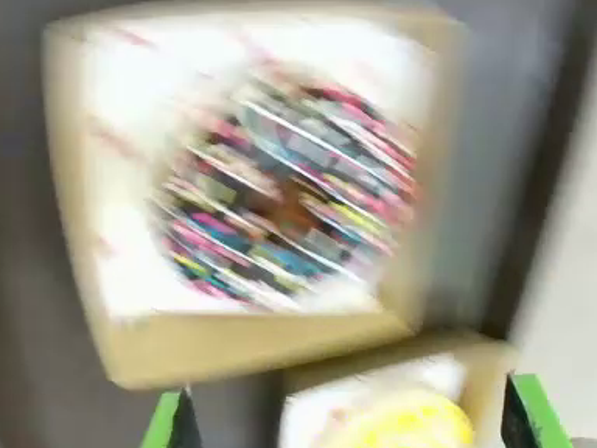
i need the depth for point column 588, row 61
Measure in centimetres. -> About 23.6 centimetres from the camera.
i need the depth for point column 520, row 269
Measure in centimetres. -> About 29.3 centimetres from the camera.
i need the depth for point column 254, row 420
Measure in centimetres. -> About 30.7 centimetres from the camera.
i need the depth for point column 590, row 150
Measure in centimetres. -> About 29.5 centimetres from the camera.
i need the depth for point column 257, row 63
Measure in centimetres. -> About 20.5 centimetres from the camera.
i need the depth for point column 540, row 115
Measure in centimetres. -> About 26.2 centimetres from the camera.
